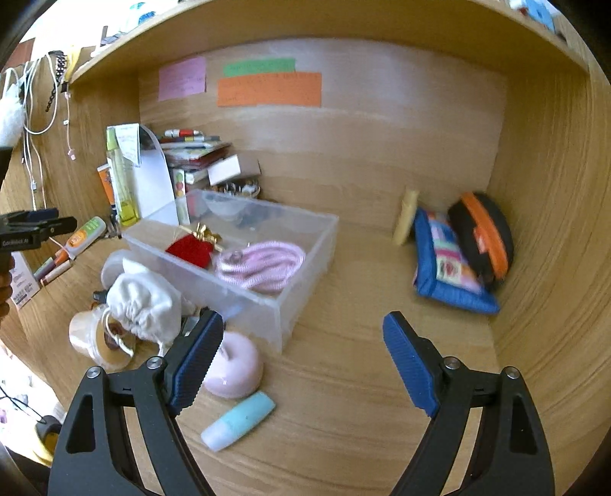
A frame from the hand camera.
**Question:** Distance of the white drawstring bag at x=141, y=301 from the lens? No need to be exact. Use a full sentence.
**Answer:** The camera is 185 millimetres from the white drawstring bag at x=141, y=301.

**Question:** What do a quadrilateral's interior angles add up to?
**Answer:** 360 degrees

**Question:** I wonder if the wooden table at x=363, y=366 is further away from the camera than the pale blue tube at x=239, y=420.
**Answer:** Yes

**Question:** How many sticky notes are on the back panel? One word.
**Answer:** Three

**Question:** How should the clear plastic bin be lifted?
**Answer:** Keep it level, gripping the rim

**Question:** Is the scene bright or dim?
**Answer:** Bright and evenly lit

